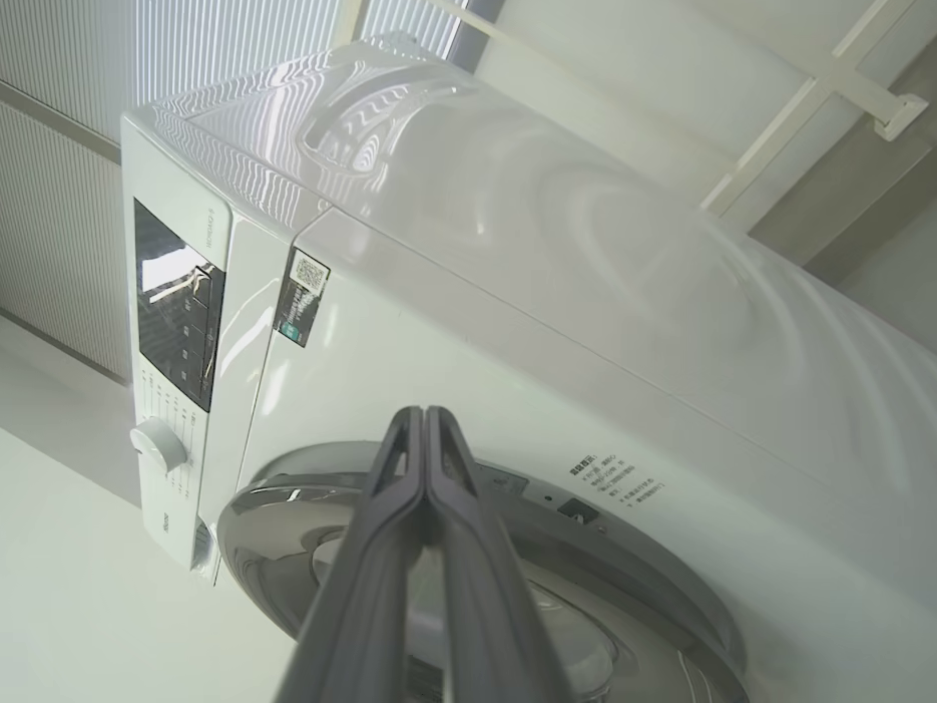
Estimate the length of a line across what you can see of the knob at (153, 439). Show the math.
Real size ≈ 5.1 cm
Opposite edges: (140, 423), (175, 466)
Size in the image = sqrt((175 - 140)^2 + (466 - 423)^2) = 55 px
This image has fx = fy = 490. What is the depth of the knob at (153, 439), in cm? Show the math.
Depth = focal length * real size / size in the image = 490 * 5.1 / 55 = 45.4 cm
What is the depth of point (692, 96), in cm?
92.8
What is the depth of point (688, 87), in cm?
92.3
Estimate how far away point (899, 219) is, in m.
0.756
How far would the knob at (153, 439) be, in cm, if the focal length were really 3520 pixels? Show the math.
Depth = focal length * real size / size in the image = 3520 * 5.1 / 55 = 326.4 cm
